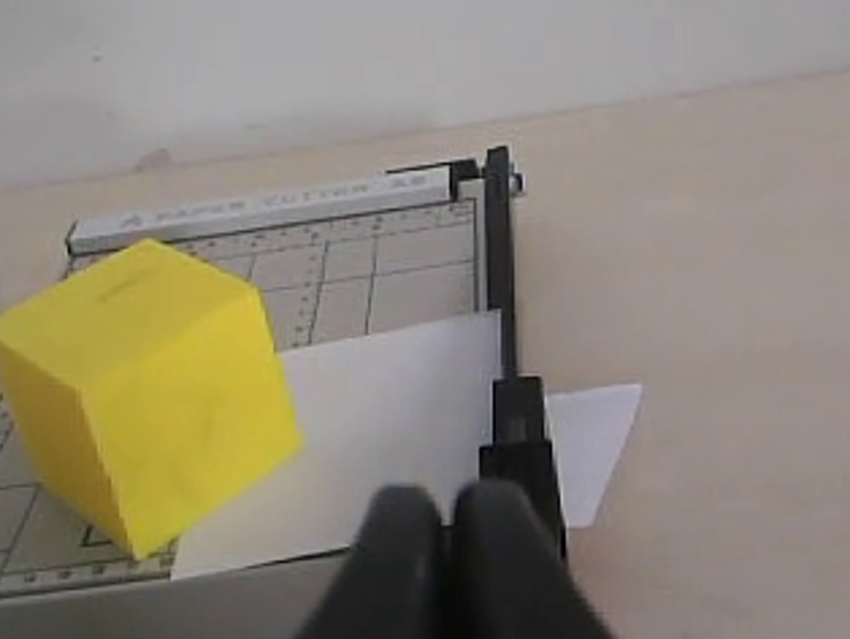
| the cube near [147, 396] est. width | 0.08 m |
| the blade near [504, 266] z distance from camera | 0.49 m |
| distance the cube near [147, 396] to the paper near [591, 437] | 0.16 m |
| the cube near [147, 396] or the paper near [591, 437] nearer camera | the cube |
